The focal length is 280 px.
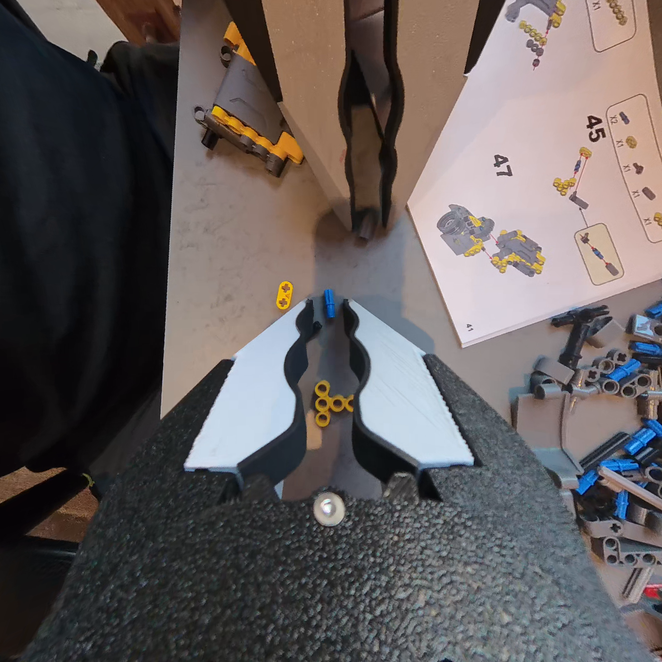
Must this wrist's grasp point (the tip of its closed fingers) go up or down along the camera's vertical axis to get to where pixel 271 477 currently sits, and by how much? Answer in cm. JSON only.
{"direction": "down", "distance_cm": 5.1}

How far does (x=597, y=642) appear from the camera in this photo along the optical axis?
0.038 metres

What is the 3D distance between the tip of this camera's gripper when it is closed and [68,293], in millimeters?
157

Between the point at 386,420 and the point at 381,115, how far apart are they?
160mm

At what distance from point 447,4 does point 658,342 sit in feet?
0.559

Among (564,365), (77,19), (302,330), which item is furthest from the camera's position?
(77,19)

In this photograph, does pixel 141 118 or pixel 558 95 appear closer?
pixel 558 95

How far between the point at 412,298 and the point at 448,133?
85 millimetres

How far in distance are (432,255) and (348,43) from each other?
3.66 inches

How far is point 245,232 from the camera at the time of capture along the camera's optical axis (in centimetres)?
15.9

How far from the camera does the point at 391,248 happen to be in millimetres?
152

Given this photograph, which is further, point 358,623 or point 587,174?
point 587,174

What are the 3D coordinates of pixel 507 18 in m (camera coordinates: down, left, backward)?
(-0.148, -0.083, -0.131)

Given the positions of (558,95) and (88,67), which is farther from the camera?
(88,67)

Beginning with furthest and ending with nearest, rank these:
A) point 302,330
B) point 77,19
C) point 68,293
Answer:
point 77,19, point 68,293, point 302,330

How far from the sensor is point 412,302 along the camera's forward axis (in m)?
0.151

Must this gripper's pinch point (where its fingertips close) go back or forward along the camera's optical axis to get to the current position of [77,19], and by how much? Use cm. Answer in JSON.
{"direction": "forward", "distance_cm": 73.4}

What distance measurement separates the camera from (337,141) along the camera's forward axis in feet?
0.359

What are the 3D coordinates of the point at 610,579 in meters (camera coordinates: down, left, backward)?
(0.128, -0.144, -0.144)

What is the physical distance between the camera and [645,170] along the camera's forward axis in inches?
5.44

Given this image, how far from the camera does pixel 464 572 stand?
4.4cm

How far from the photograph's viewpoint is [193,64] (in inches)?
6.24

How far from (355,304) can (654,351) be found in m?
0.149

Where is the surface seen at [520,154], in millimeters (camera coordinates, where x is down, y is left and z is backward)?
(-90, -96, -141)

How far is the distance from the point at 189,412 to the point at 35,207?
0.169 m

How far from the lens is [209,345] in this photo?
16.2 centimetres

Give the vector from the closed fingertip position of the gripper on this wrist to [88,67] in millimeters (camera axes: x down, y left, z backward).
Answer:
(-182, 180, -54)
